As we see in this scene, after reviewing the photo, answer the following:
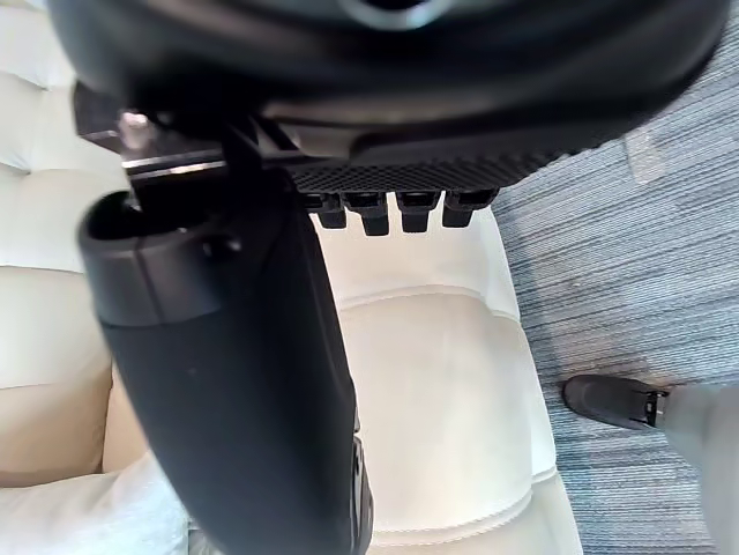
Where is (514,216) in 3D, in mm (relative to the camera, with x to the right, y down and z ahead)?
(273, -132, 696)

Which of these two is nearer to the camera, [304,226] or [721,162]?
[304,226]

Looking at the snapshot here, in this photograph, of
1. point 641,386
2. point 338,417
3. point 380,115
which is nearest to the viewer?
point 380,115

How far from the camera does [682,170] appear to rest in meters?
0.56

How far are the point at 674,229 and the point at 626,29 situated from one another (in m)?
0.69

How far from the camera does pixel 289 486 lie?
64 millimetres

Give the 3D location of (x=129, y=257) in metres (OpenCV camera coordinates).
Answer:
(-0.031, -0.003, 0.044)

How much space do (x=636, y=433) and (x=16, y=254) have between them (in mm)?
998

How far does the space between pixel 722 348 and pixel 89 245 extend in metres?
0.74

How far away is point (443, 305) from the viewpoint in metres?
0.33

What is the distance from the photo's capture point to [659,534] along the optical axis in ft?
1.77

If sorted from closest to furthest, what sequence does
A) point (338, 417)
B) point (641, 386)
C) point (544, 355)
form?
1. point (338, 417)
2. point (641, 386)
3. point (544, 355)

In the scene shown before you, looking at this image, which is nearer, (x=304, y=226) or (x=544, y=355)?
(x=304, y=226)

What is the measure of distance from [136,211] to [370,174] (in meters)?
0.04

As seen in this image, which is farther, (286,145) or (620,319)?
(620,319)

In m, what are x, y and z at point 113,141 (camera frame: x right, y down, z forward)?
(-0.038, -0.020, 0.050)

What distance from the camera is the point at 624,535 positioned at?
561 millimetres

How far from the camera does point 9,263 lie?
508 mm

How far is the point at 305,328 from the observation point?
6.2 cm

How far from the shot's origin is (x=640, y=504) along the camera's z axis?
0.55 meters

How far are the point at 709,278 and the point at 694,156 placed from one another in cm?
19.7

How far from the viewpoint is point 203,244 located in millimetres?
46

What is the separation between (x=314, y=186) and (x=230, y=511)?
63 millimetres
